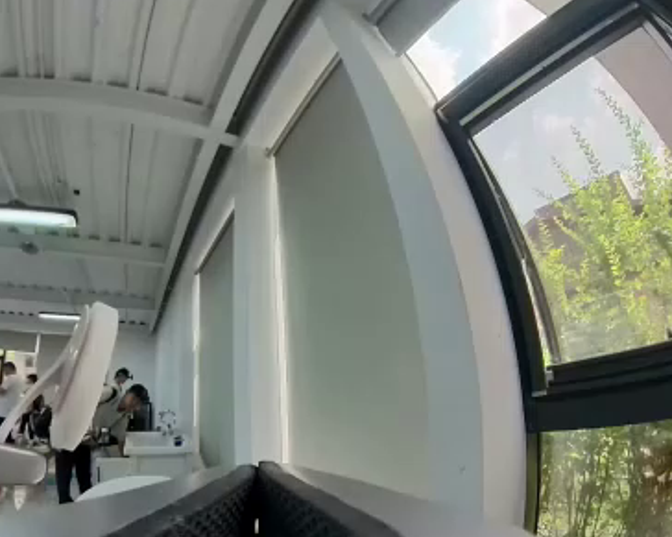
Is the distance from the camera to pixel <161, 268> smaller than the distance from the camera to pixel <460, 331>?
No
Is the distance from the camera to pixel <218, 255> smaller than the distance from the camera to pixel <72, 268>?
Yes
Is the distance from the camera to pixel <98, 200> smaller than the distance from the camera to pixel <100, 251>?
Yes
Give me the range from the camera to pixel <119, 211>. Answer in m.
As far as I can tell, pixel <119, 211> is 2.24 m from the camera.
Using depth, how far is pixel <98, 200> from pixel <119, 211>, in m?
Going straight from pixel <98, 200> to pixel <119, 211> covers 0.24 m.
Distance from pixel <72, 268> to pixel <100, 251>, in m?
Taking depth into account, pixel <100, 251> and pixel <72, 268> are 0.93 m apart.
